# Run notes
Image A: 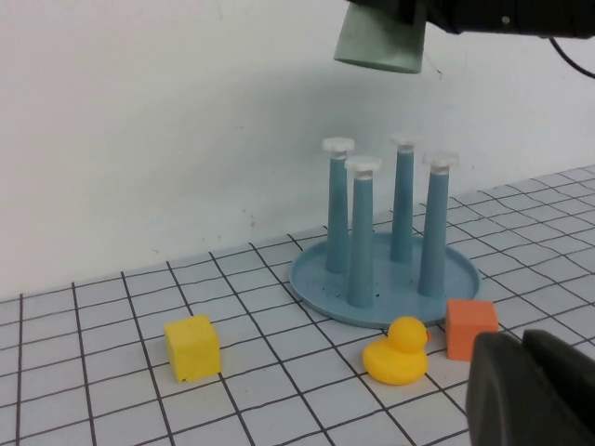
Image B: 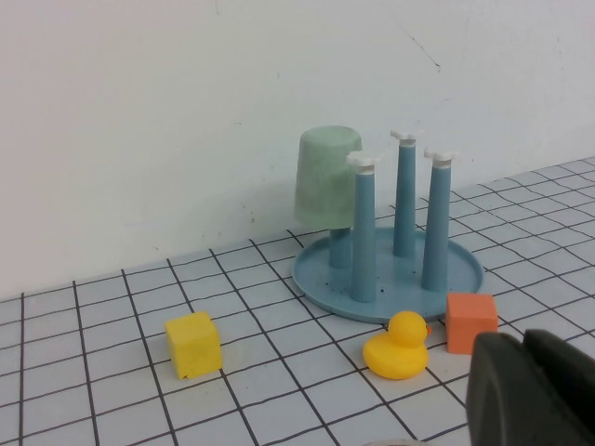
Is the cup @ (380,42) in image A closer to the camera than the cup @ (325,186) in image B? Yep.
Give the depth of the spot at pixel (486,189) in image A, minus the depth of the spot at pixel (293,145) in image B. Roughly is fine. 0.16m.
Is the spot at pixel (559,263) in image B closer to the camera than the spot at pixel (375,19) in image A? Nope.
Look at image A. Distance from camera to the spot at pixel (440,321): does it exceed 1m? Nope.
